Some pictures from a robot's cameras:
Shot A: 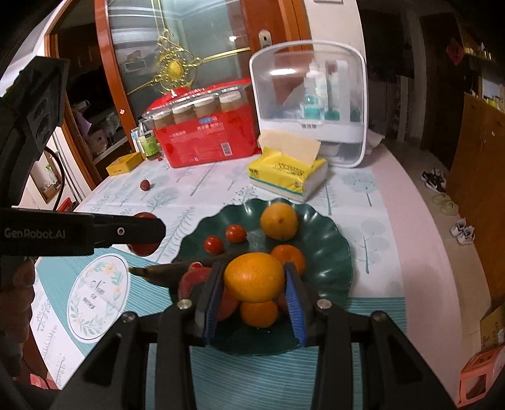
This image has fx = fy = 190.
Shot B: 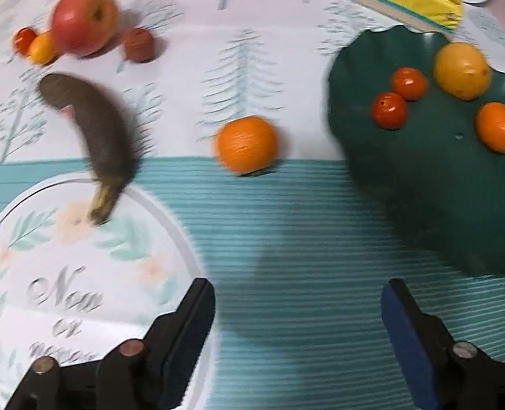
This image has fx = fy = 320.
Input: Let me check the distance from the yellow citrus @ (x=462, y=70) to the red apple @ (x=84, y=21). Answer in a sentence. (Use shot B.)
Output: The real-world distance between the yellow citrus @ (x=462, y=70) and the red apple @ (x=84, y=21) is approximately 330 mm.
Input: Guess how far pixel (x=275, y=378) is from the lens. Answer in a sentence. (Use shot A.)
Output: The camera sees pixel (x=275, y=378) at a depth of 148 mm.
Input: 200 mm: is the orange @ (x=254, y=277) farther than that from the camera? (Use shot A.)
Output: no
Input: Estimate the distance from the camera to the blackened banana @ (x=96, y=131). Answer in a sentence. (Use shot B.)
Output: The range from the camera to the blackened banana @ (x=96, y=131) is 196 mm.
